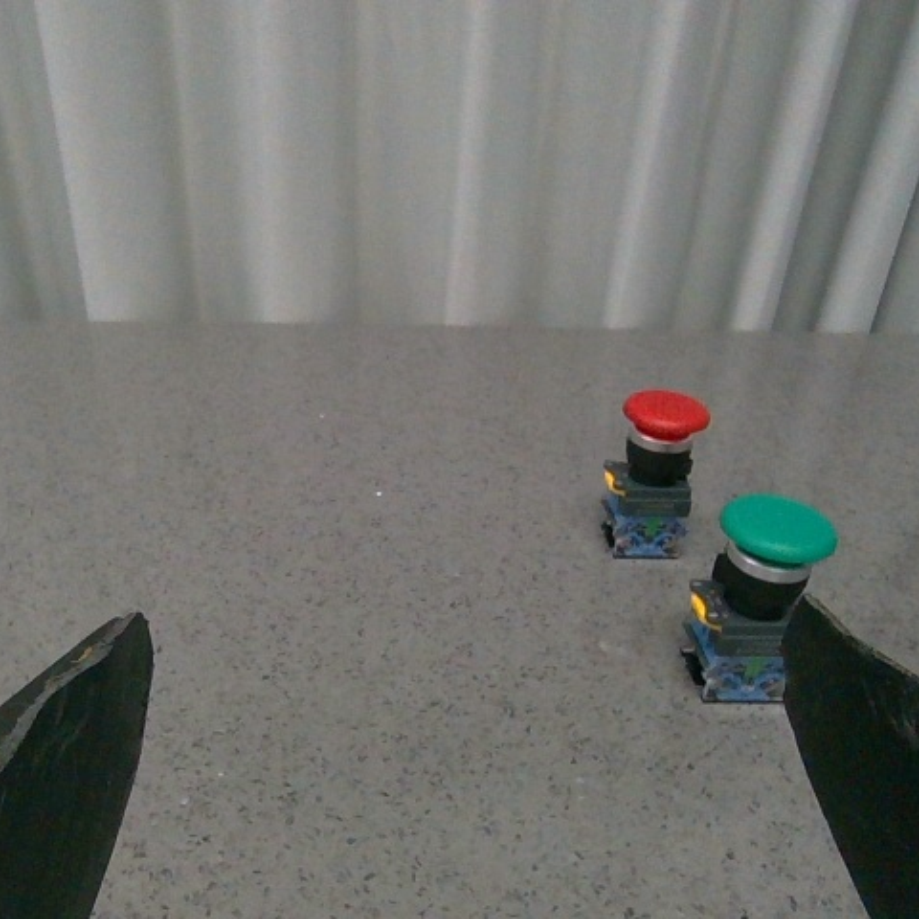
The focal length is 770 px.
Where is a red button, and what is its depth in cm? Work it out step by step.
Pixel: (672, 416)
Edge pixels: (627, 416), (709, 416)
Span in pixels = 709 − 627 = 82 px
Real span ≈ 3.6 cm
Depth = focal length × real span ÷ span in pixels = 770 × 3.6 ÷ 82 = 33.8 cm
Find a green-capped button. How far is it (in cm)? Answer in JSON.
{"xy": [774, 527], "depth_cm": 26.6}
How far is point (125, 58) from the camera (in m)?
0.591
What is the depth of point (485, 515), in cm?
40.9
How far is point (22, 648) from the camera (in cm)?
31.7
